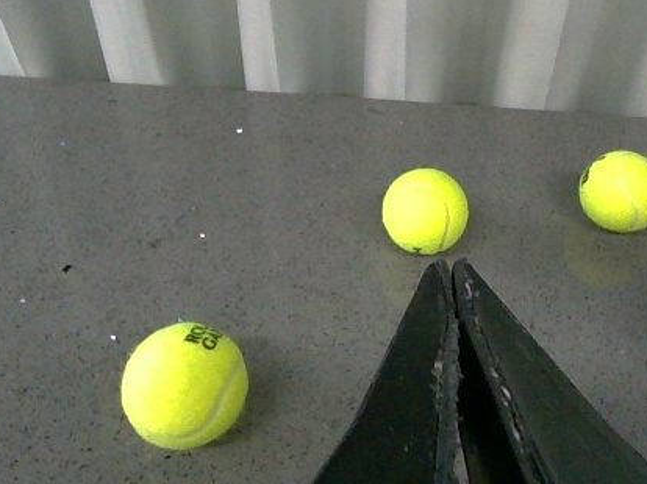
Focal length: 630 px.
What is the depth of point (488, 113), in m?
0.697
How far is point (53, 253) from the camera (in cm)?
47.9
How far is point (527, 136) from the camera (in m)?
0.660
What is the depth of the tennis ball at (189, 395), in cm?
34.4
